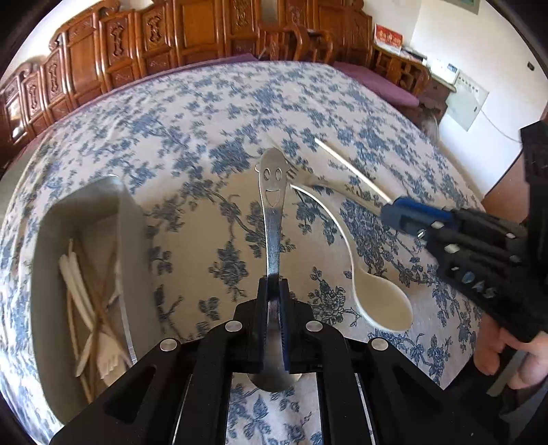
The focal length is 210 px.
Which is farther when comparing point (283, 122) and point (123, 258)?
point (283, 122)

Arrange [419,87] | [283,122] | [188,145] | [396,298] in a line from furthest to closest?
[419,87] > [283,122] > [188,145] > [396,298]

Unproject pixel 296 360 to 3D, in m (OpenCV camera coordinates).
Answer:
(0.008, 0.047, 0.067)

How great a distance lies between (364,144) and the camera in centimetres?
27.9

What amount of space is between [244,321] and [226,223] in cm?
12.0

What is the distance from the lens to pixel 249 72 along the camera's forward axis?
1.378 feet

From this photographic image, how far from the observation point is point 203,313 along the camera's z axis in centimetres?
14.9

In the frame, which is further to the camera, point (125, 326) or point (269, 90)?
point (269, 90)

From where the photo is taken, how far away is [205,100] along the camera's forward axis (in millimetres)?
321

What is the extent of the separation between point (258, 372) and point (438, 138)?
196.1cm

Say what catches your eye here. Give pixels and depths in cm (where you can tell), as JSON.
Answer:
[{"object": "steel spoon", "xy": [273, 191], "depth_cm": 11.1}, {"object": "steel fork", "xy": [328, 183], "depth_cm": 22.7}, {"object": "pale chopstick", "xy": [352, 171], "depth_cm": 24.2}, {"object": "box", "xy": [51, 246]}, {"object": "white spoon", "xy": [380, 301], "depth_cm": 15.5}]

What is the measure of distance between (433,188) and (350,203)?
0.558ft

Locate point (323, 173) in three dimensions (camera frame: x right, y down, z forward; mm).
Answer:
(58, -70, 235)

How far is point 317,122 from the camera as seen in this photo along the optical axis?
11.71 inches

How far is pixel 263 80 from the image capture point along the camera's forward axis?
389mm

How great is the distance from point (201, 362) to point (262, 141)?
257mm

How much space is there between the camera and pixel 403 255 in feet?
0.618

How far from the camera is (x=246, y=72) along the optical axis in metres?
0.421
